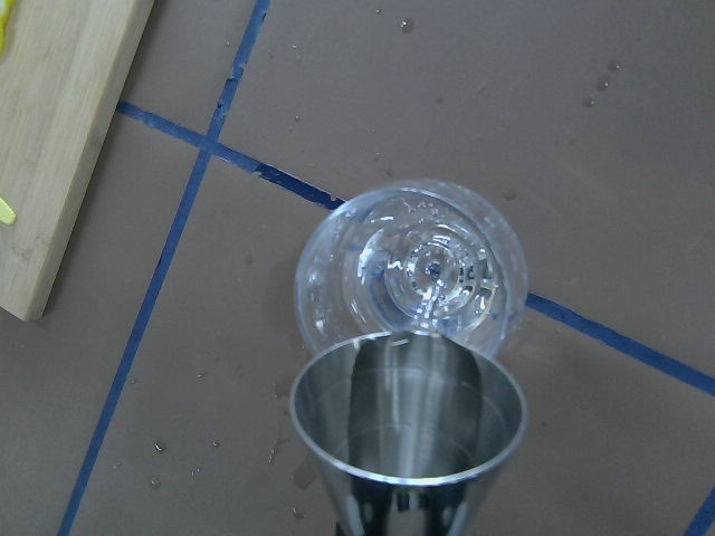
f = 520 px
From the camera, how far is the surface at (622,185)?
Roughly 31.1 centimetres.
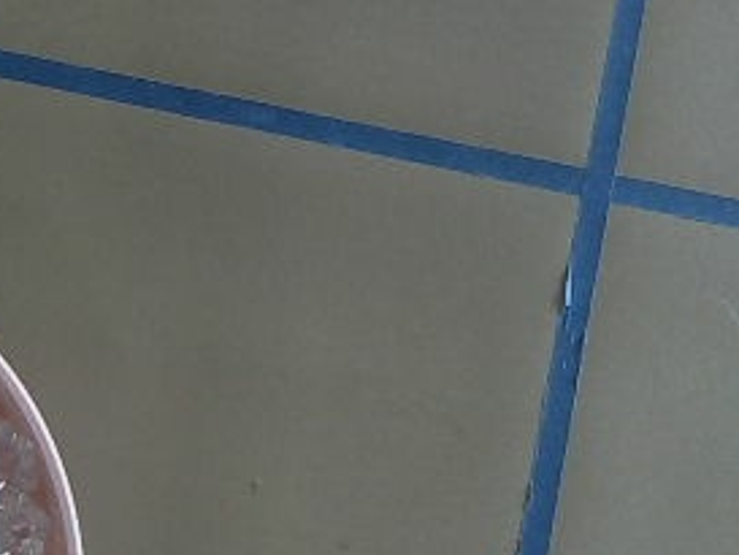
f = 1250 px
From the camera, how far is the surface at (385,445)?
Roughly 43.6 centimetres.
